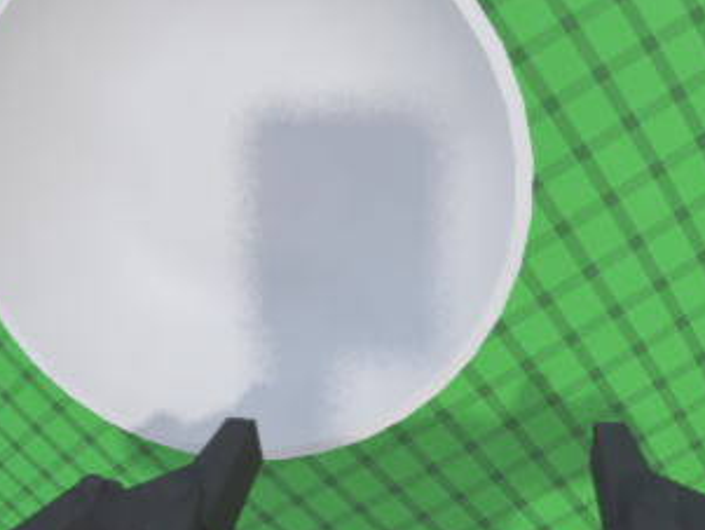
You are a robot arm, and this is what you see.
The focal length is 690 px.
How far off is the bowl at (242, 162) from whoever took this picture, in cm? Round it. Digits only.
15

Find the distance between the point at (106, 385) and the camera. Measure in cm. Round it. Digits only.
15

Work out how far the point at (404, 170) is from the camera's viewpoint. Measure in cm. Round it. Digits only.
15

